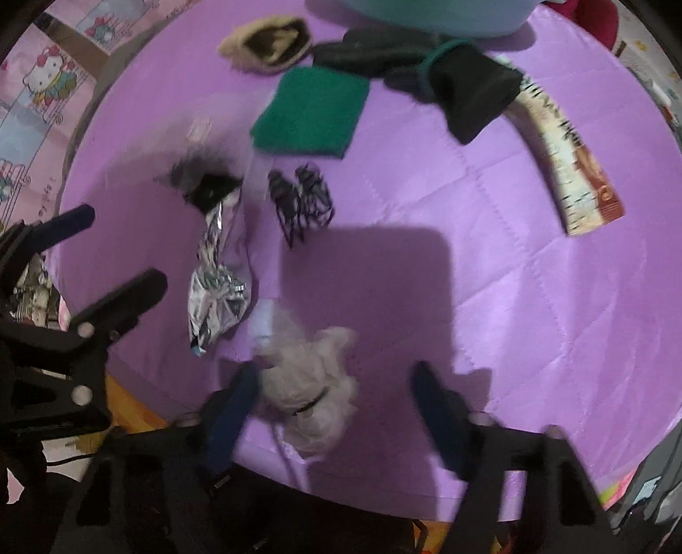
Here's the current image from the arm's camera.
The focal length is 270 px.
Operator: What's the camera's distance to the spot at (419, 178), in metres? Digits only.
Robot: 0.146
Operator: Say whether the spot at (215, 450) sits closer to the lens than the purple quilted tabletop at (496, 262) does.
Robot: Yes
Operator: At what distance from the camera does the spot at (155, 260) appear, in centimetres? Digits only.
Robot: 16.4
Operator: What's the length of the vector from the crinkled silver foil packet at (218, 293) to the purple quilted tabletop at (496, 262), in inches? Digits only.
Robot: 5.9
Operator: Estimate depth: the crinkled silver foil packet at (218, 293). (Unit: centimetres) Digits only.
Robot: 12.9
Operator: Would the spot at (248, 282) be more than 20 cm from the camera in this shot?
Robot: No
